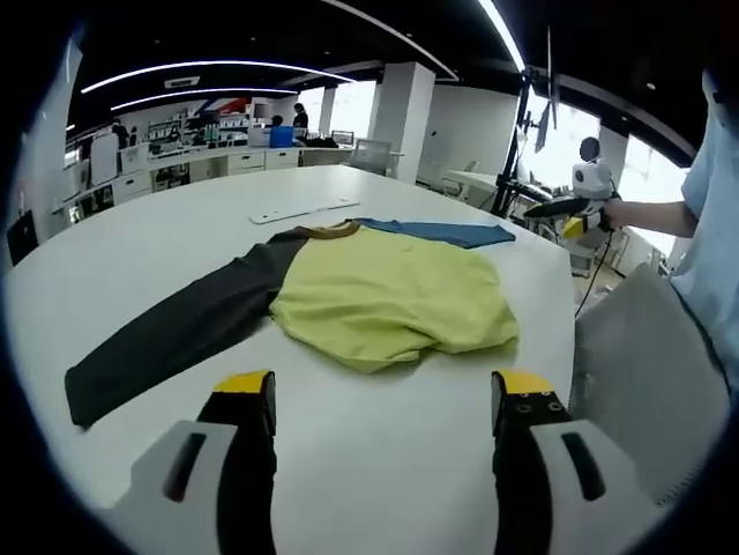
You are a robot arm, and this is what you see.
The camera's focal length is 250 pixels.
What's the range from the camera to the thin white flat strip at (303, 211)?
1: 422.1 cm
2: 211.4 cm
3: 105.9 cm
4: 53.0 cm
4: 53.0 cm
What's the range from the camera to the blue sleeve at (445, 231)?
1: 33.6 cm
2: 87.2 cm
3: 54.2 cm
3: 54.2 cm
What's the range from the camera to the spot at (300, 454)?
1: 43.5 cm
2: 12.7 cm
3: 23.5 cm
2: 12.7 cm
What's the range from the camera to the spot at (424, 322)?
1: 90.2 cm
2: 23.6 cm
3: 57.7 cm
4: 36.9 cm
2: 23.6 cm
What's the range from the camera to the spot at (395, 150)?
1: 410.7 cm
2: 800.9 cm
1: 410.7 cm
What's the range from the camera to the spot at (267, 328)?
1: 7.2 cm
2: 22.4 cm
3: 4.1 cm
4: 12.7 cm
2: 22.4 cm
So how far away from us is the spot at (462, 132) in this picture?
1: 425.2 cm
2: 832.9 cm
1: 425.2 cm
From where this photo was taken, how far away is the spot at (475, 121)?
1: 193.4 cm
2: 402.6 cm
2: 402.6 cm
